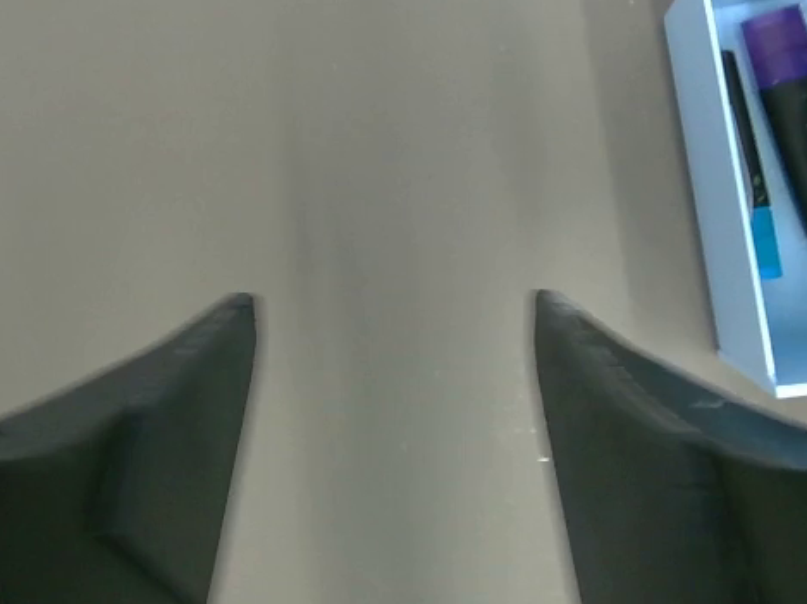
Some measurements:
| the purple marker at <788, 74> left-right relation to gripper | right |
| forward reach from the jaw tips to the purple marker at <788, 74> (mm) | 162 |
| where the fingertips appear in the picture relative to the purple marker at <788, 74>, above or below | below |
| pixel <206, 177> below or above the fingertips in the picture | above |
